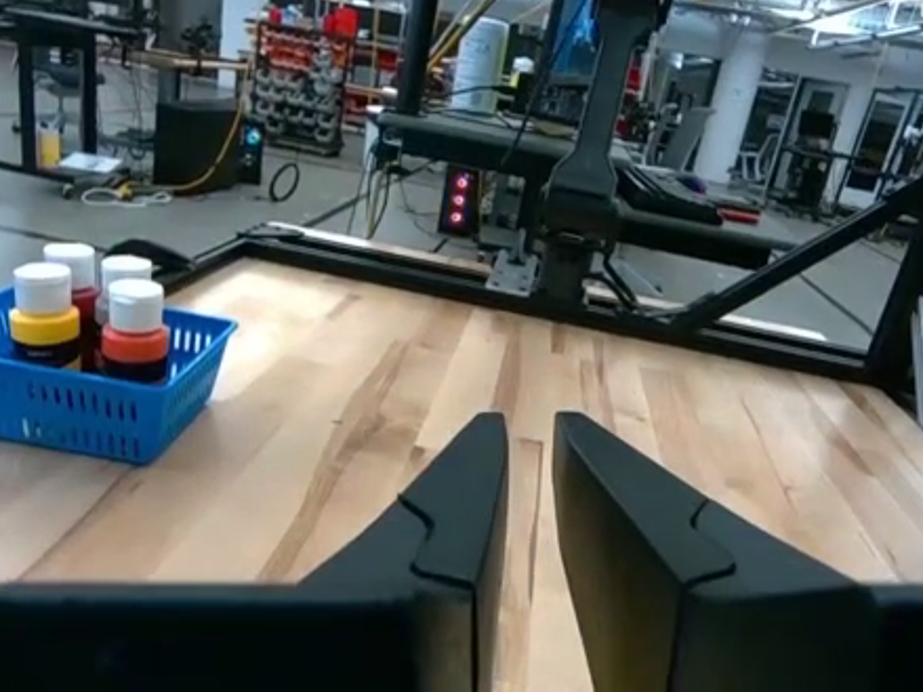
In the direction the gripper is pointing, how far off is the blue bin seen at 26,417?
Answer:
23.3cm
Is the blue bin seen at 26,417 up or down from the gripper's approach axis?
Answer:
down
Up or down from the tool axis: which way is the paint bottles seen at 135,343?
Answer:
down
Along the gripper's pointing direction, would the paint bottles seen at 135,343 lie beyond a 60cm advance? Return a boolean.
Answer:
false
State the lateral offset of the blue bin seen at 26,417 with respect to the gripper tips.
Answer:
left: 25.5cm
